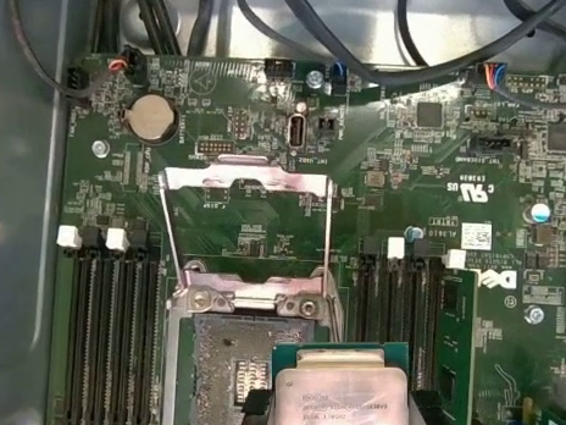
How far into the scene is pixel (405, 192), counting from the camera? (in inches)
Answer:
Approx. 8.3 inches.
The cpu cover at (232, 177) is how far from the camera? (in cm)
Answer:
Approx. 21.3 centimeters.
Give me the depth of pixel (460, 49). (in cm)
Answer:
Approx. 22.6 centimeters.
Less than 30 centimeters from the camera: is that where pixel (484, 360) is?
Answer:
Yes.
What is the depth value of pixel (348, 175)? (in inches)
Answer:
Approx. 8.4 inches.
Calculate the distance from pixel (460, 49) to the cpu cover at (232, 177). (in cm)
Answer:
Approx. 12.4 centimeters.
